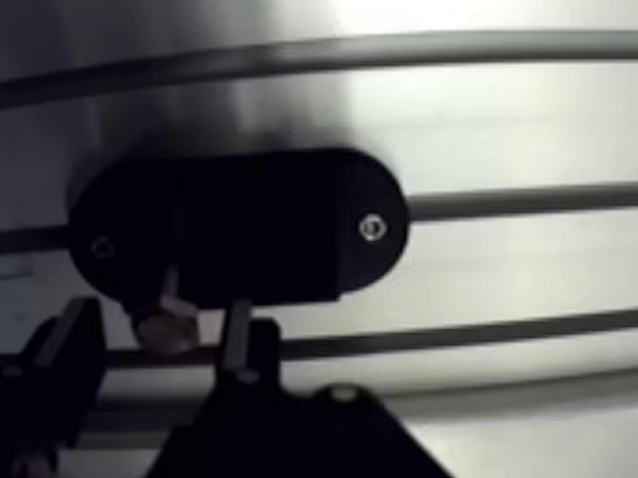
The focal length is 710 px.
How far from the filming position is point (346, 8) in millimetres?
186

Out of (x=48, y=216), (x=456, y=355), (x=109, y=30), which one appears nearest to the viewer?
(x=109, y=30)

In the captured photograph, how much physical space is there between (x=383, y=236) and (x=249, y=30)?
0.234ft

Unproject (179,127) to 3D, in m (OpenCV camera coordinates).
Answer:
(-0.041, -0.033, 0.202)

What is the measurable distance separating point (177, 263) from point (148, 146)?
0.129ft

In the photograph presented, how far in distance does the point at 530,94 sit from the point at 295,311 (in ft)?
0.335

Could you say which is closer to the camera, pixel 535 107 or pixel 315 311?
pixel 535 107

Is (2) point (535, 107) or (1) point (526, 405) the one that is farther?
(1) point (526, 405)

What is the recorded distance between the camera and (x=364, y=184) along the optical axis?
7.98 inches

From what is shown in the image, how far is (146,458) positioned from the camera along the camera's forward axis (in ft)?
0.818

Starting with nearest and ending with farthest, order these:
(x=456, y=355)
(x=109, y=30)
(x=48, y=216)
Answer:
(x=109, y=30) < (x=48, y=216) < (x=456, y=355)

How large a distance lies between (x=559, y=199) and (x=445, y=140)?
46mm

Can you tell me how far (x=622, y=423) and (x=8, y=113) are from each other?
24.3cm

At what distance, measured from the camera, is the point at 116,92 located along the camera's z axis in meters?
0.196

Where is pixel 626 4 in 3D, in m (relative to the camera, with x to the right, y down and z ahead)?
(0.091, -0.069, 0.185)

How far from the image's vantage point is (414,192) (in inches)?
8.39

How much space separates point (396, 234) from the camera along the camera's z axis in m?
0.208

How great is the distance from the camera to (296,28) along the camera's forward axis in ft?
0.618

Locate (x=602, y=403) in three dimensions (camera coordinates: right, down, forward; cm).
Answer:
(10.7, 6.1, 24.5)

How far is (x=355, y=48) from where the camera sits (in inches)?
7.74

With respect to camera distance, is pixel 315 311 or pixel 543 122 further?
pixel 315 311

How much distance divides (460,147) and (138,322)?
105mm

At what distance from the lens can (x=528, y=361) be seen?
0.246 m
